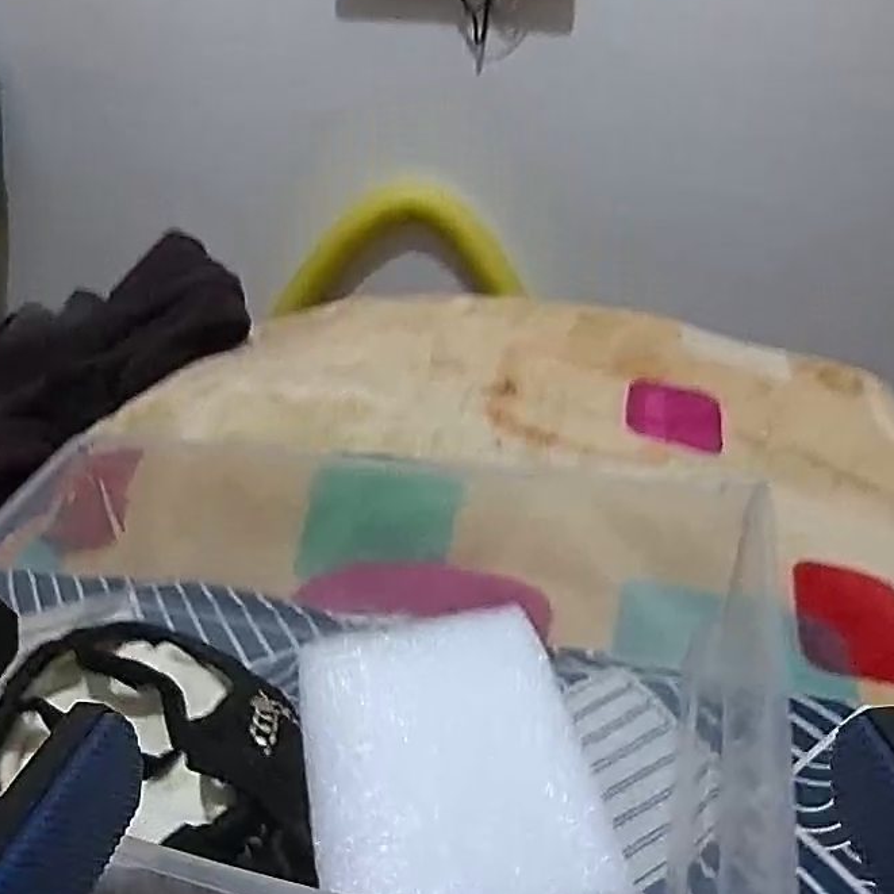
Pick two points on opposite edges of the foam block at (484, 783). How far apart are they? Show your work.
Physical span ≈ 7.6 cm
Edge pixels: (311, 808), (589, 769)
Span in pixels = √((589 - 311)² + (808 - 769)²) = 281 px
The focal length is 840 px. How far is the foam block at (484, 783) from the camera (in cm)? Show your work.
Distance = focal length · physical span / span in pixels = 840 · 7.6 / 281 = 22.7 cm
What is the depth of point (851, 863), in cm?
21.4
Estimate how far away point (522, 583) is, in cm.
29.0
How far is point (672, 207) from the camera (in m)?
1.389
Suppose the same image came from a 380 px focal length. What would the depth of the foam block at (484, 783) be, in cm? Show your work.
Distance = focal length · physical span / span in pixels = 380 · 7.6 / 281 = 10.3 cm
